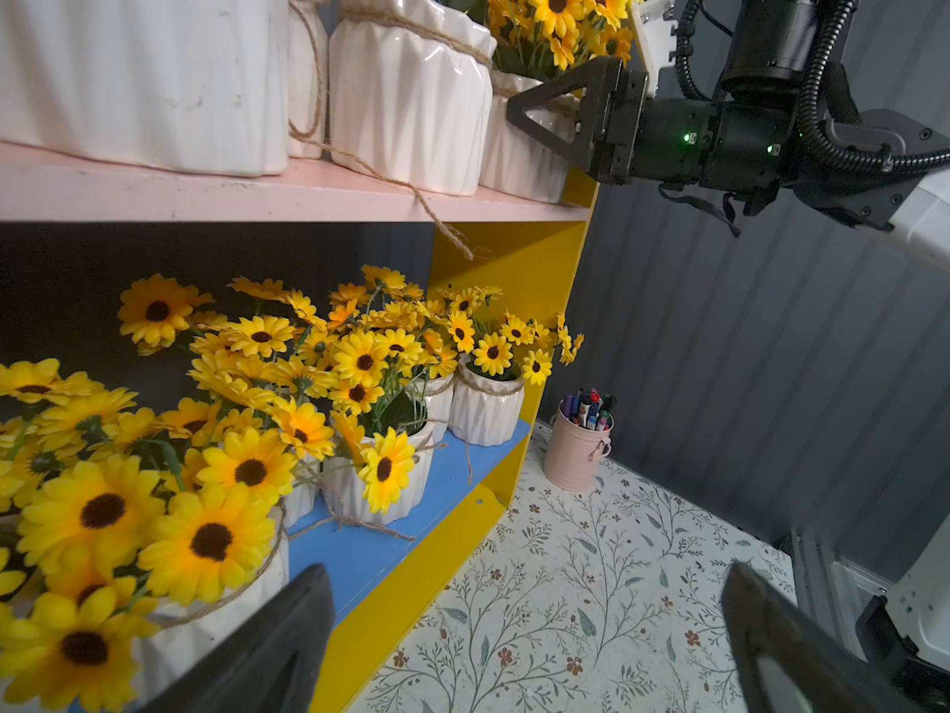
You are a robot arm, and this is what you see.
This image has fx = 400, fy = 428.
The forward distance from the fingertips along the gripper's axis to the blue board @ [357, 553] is 15.6 centimeters.
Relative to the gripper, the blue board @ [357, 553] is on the left.
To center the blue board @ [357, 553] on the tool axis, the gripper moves 13.5 centimeters left and 18.8 centimeters down.
